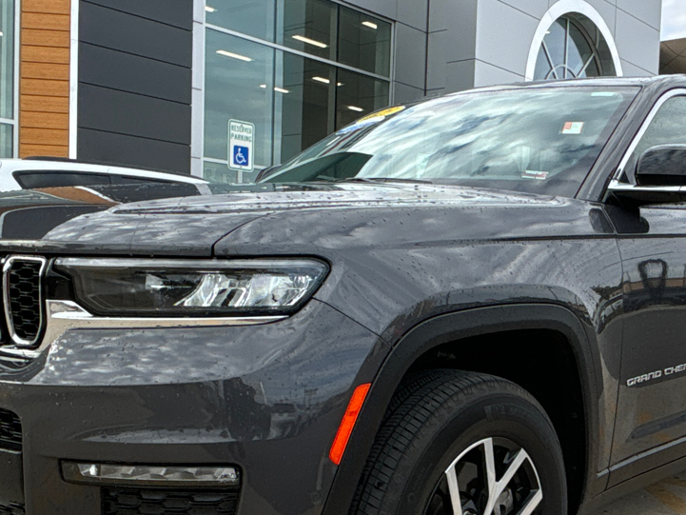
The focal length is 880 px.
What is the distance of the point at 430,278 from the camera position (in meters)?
1.98

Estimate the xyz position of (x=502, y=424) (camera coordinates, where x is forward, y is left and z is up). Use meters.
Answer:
(2.09, -0.39, -0.40)

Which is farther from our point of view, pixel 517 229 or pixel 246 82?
pixel 246 82

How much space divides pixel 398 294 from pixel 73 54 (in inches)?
460

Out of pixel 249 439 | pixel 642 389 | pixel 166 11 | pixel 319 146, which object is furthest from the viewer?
pixel 166 11

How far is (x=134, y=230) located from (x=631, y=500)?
2.96 metres

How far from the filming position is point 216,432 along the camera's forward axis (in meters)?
1.68

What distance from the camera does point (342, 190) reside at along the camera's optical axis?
247 cm

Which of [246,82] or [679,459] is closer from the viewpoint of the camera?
[679,459]

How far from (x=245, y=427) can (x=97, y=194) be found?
0.96 meters

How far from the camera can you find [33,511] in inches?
70.1

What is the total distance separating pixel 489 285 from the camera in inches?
82.9

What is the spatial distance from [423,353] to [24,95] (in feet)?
38.8

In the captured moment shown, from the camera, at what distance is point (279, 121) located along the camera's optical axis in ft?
53.4

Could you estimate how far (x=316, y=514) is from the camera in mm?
1749

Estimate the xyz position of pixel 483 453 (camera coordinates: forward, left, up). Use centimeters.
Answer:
(212, -35, -48)

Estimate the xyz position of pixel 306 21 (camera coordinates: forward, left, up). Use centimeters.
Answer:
(1654, 61, 428)

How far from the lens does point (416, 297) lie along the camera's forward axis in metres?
1.93

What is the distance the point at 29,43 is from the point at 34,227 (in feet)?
37.6

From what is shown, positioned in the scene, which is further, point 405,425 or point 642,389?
point 642,389

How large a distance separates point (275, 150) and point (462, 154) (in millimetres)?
13399

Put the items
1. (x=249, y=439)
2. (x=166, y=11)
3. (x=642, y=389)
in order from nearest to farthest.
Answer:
1. (x=249, y=439)
2. (x=642, y=389)
3. (x=166, y=11)

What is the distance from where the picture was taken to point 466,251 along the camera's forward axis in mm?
2110
